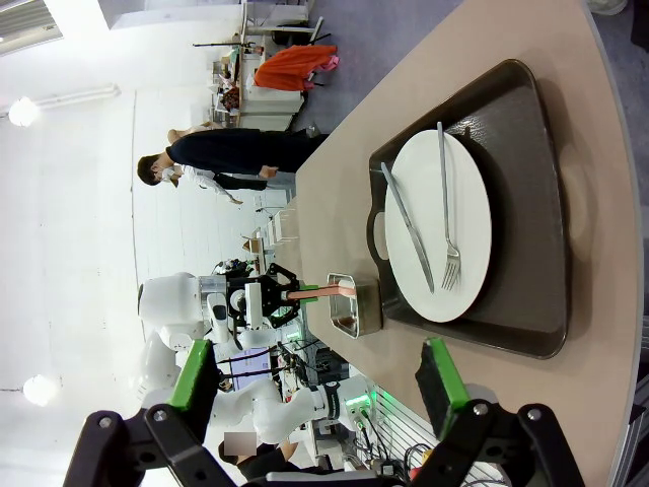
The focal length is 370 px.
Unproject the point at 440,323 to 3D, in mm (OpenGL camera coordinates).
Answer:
(162, -103, -498)

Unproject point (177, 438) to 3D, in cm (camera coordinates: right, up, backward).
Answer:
(-3.9, -5.0, -8.3)

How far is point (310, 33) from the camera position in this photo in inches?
143.85

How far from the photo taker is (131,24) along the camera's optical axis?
9.705 feet

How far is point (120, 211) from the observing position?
143.79 inches

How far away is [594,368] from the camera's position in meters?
0.261

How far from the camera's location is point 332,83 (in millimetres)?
3295

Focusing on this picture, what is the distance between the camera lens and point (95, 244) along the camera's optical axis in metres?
3.557

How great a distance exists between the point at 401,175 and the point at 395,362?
348mm

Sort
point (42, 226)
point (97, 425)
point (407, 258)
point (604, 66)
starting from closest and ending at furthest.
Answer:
point (97, 425) → point (604, 66) → point (407, 258) → point (42, 226)

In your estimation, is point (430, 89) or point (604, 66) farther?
point (430, 89)

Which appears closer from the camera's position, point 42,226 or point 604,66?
point 604,66

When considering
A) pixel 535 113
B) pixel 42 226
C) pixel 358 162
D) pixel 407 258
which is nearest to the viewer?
pixel 535 113

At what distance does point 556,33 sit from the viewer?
26.0 centimetres

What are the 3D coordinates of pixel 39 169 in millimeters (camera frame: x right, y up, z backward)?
(-3362, 938, -3299)

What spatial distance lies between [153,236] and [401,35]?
3201 mm

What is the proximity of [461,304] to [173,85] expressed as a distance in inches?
176.68

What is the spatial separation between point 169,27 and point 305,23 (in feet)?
5.188

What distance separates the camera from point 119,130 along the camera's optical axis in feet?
11.907

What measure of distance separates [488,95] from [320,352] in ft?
6.724

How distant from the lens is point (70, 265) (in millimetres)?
3456

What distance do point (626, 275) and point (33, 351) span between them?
4.944m
